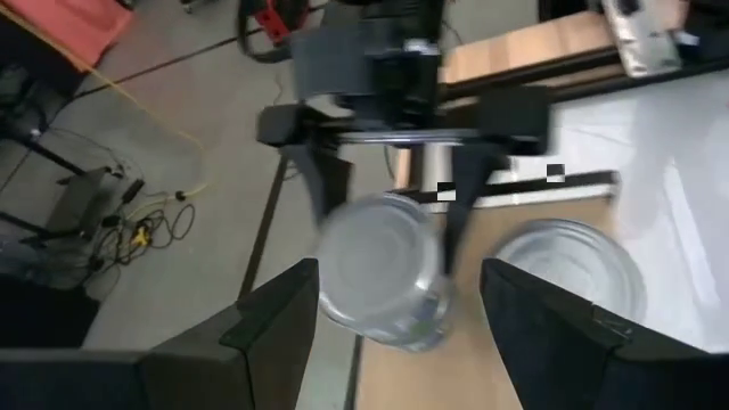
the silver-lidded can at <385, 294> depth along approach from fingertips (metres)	0.070
